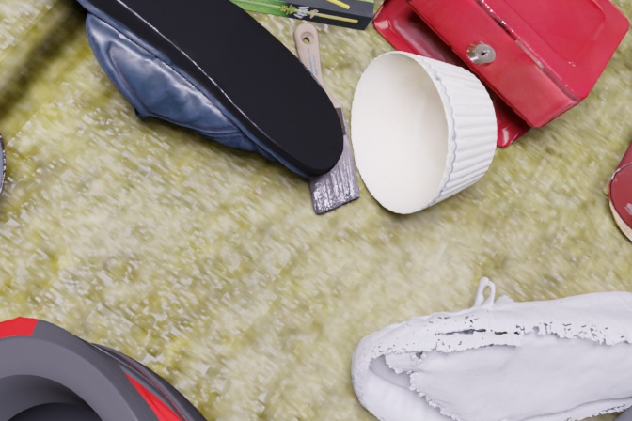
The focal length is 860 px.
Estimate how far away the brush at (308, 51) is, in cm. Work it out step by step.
Edge pixels: (306, 22), (338, 208)
Actual size across the line of sight ≈ 14.3 cm
Size in pixels = √((338 - 306)² + (208 - 22)²) = 189 px
Depth = focal length × actual size / size in pixels = 860 × 14.3 / 189 = 65.1 cm
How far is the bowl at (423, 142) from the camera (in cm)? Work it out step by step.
Edge pixels: (411, 53), (411, 214)
Actual size across the line of sight ≈ 11.6 cm
Size in pixels = 214 - 53 = 161 px
Depth = focal length × actual size / size in pixels = 860 × 11.6 / 161 = 62.0 cm
